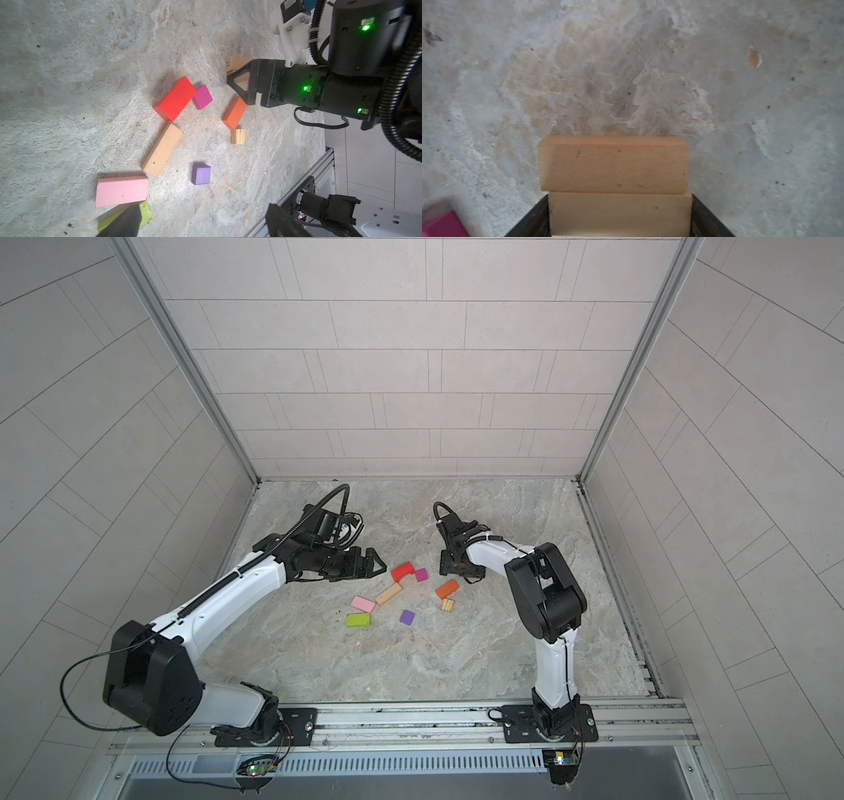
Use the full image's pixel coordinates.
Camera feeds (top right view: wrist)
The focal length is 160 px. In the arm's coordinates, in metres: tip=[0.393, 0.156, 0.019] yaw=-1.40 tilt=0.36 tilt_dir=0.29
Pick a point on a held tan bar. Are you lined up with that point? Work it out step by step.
Held tan bar: pixel (620, 214)
Going straight down, the gripper lands at: (616, 203)
Error right in the picture ≈ 0.002 m
Error up in the picture ≈ 0.003 m
Picture right, in the arm's axes = (cos(yaw), sin(yaw)) = (cos(-1.40), sin(-1.40)) = (0.170, -0.985)
Picture up, in the arm's axes = (-sin(yaw), cos(yaw)) = (0.985, 0.170)
Move = error right * picture right + error up * picture up = 0.002 * (0.170, -0.985) + 0.003 * (0.985, 0.170) = (0.003, -0.001) m
New position = tip + move = (0.393, 0.156) + (0.003, -0.001) = (0.396, 0.155) m
Length of the move = sqrt(0.003^2 + (-0.001)^2) = 0.003 m
Lined up (within 0.02 m)? 0.003 < 0.02, so yes
